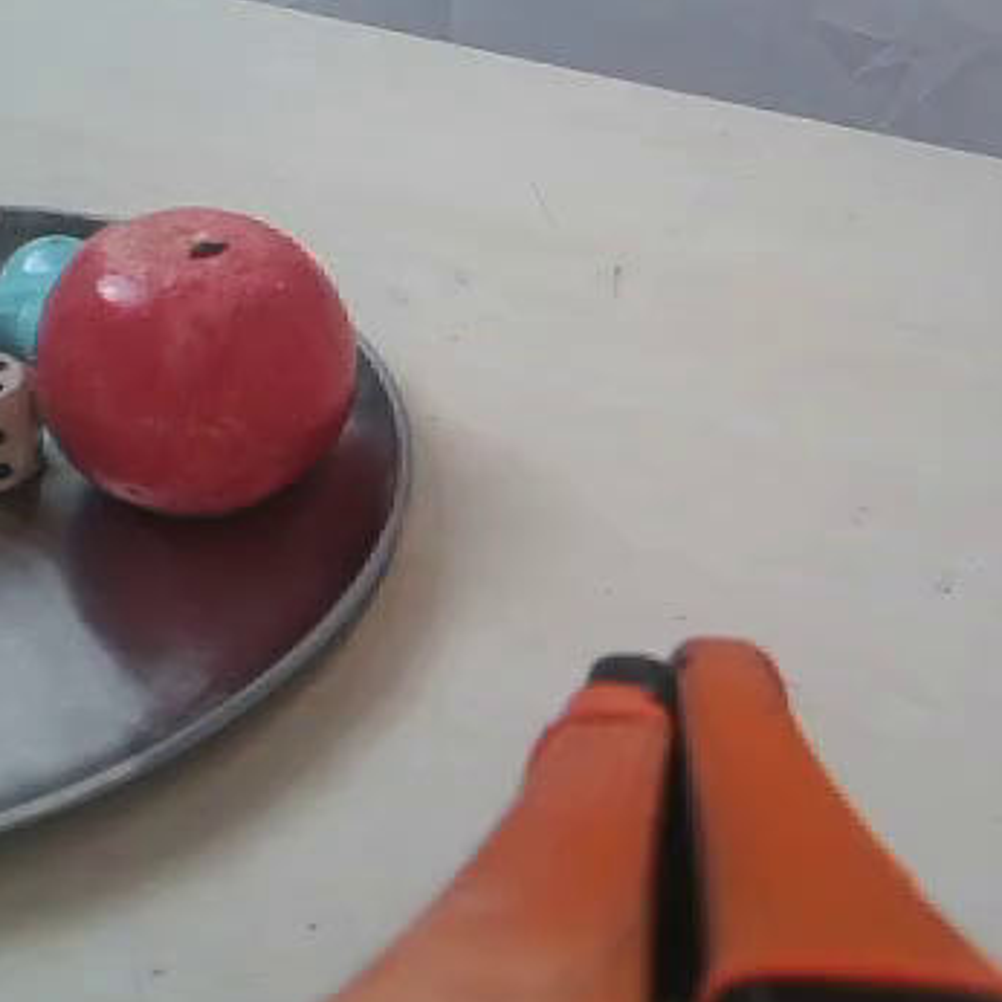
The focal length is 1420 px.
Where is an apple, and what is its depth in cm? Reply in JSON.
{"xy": [195, 363], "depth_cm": 35.1}
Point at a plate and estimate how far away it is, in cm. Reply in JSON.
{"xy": [195, 684], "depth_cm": 34.0}
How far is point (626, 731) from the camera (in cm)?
10.0
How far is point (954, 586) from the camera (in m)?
0.411
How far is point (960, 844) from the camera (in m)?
0.335
